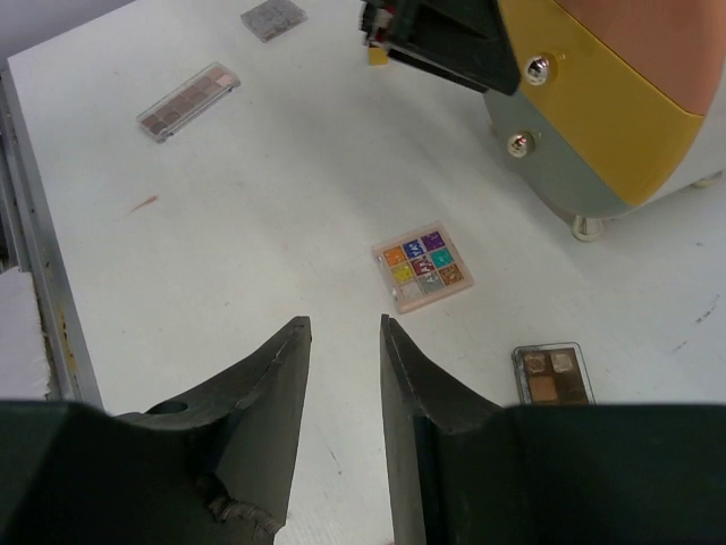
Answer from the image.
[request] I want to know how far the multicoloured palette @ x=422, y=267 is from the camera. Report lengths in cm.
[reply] Looks like 40.4 cm.
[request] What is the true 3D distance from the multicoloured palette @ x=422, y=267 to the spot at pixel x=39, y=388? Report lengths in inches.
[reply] Around 14.4 in, point to point.
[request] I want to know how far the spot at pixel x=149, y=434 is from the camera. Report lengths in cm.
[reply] I'd say 4.3 cm.
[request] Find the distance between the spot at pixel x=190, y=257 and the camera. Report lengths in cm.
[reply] The spot at pixel x=190, y=257 sits about 44.9 cm away.
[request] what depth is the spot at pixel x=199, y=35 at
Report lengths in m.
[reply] Around 0.624 m.
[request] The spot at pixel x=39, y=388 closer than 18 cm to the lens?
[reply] no
